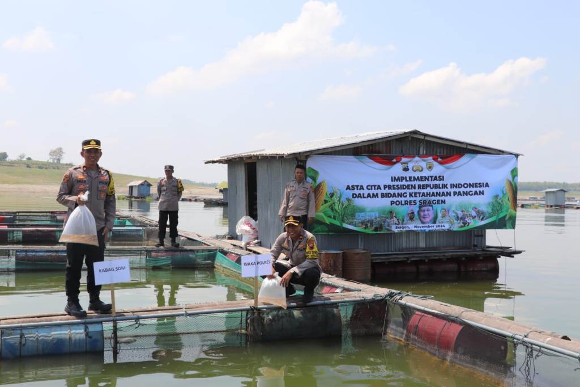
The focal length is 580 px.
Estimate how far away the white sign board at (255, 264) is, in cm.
692.6
